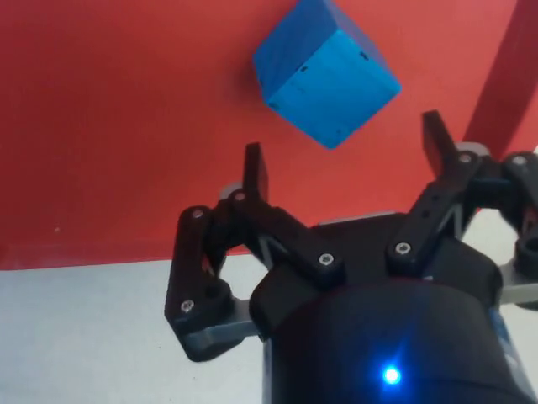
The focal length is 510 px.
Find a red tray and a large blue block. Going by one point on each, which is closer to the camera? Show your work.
Red tray: at (101, 127), depth ≈ 30.7 cm
Large blue block: at (325, 74), depth ≈ 24.4 cm
Depths: 24.4 < 30.7
Closer to the camera: large blue block
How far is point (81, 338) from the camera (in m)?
0.454
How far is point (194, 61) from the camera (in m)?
0.286
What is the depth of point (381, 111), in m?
0.327
